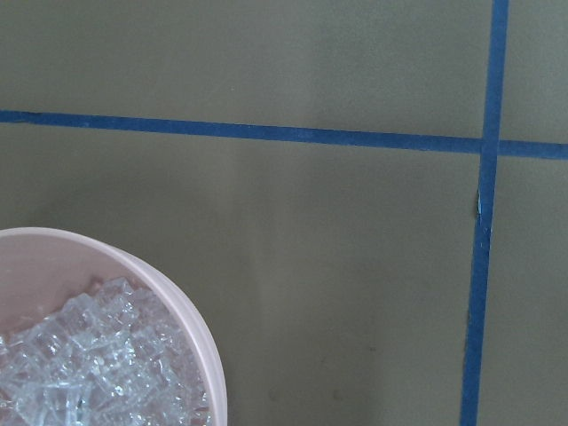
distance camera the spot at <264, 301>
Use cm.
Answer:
28.3 cm.
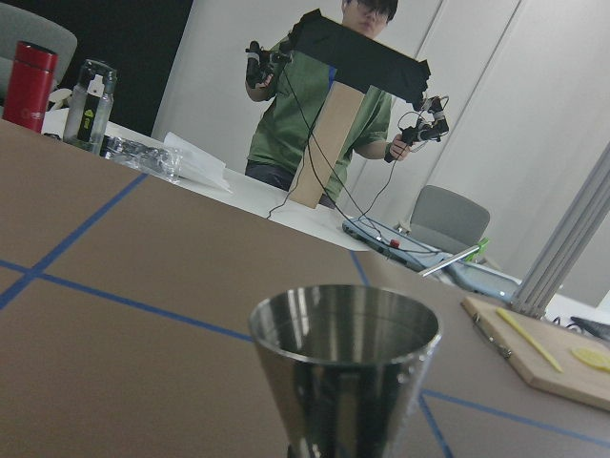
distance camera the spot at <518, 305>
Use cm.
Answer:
90.4 cm.
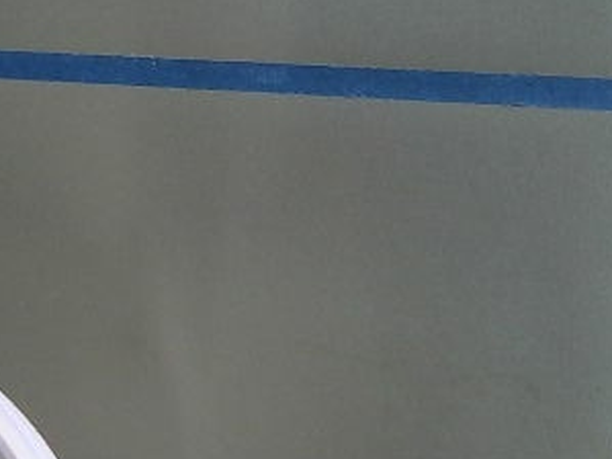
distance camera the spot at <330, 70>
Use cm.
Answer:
31.2 cm.
